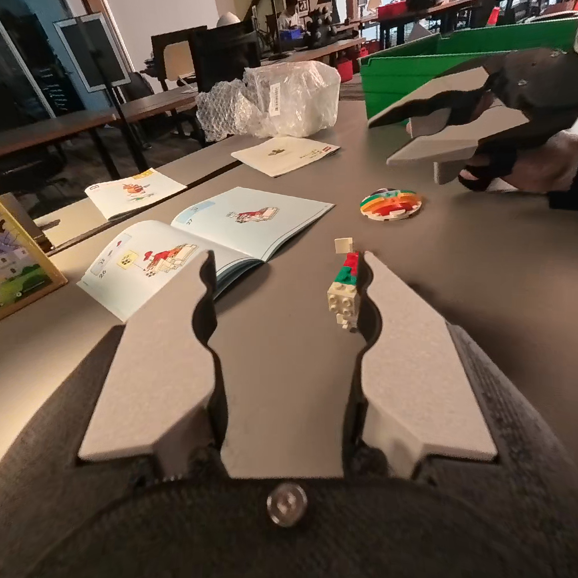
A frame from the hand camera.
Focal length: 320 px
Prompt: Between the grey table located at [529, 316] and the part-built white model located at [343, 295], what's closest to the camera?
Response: the part-built white model

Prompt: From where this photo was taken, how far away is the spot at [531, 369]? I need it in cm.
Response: 18.5 centimeters

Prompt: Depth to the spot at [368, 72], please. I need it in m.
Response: 0.546 meters

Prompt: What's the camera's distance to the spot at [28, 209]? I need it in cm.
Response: 270.3 centimeters

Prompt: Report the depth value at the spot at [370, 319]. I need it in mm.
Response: 106 millimeters

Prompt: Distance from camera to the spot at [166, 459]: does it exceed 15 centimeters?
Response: no

